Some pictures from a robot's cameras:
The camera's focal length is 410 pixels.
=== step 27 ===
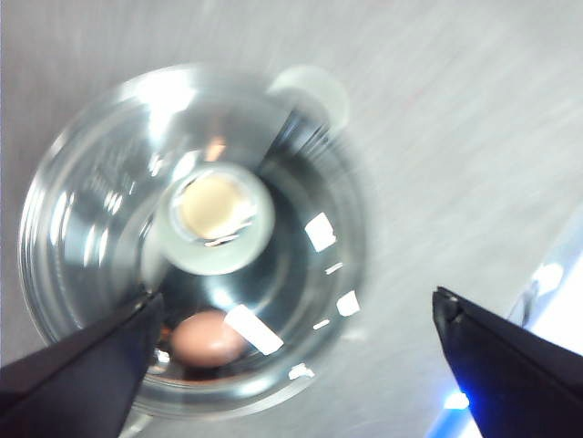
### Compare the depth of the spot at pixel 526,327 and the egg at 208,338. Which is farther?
spot at pixel 526,327

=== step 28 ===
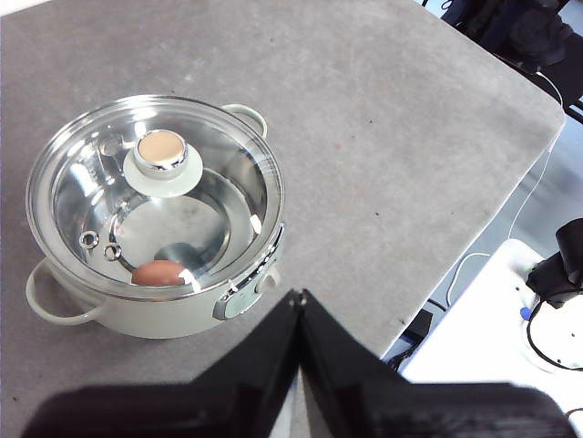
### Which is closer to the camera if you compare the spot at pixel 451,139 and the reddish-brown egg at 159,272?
reddish-brown egg at 159,272

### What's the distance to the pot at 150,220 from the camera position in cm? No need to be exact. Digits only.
52

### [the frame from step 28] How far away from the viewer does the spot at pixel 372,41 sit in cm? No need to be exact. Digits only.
82

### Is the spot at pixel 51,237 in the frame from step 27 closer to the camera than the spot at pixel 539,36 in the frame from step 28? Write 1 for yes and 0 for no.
1

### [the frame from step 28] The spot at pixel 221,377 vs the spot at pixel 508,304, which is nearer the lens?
spot at pixel 221,377

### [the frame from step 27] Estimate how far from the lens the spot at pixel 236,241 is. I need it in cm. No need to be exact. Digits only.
26

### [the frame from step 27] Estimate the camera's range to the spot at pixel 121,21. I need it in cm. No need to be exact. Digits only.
47

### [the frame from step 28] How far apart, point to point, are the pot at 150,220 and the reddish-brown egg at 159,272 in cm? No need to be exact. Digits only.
14

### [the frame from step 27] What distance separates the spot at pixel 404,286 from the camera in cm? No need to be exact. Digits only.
45

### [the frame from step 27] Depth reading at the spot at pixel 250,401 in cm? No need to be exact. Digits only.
28

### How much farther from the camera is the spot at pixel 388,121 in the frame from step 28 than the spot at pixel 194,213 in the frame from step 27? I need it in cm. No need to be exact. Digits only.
48

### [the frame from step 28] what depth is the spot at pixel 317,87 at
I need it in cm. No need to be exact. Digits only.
72

